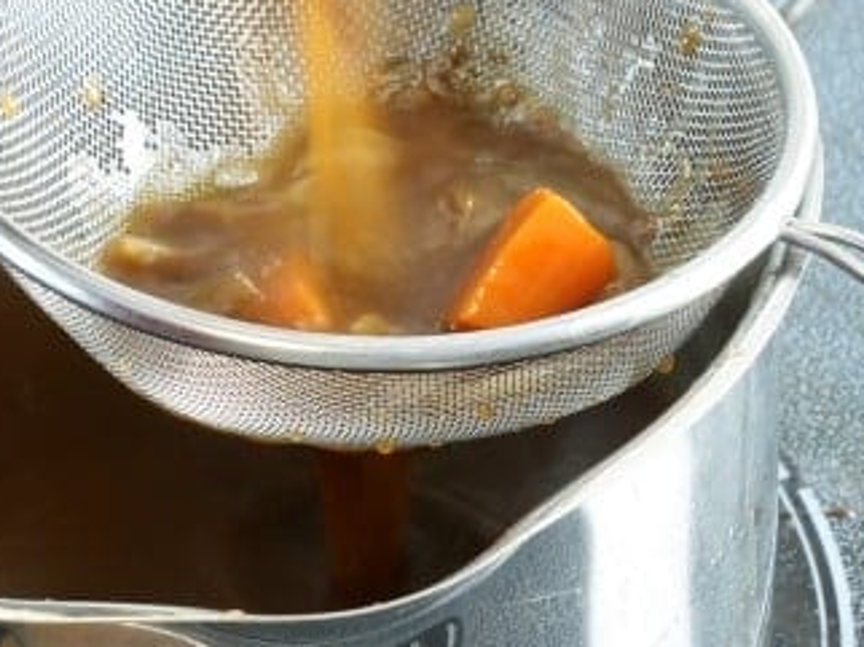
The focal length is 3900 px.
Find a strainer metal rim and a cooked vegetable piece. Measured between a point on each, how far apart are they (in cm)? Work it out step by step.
Strainer metal rim: pixel (379, 347), depth ≈ 65.5 cm
Cooked vegetable piece: pixel (535, 267), depth ≈ 71.1 cm
Difference across the image ≈ 3.2 cm
Depth difference = 71.1 − 65.5 = 5.6 cm
Straight-line distance = √(difference across the image² + depth difference²) = √(3.2² + 5.6²) = 6.4 cm
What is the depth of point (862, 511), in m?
0.733
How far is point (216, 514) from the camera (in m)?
0.761
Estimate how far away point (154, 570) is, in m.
0.746
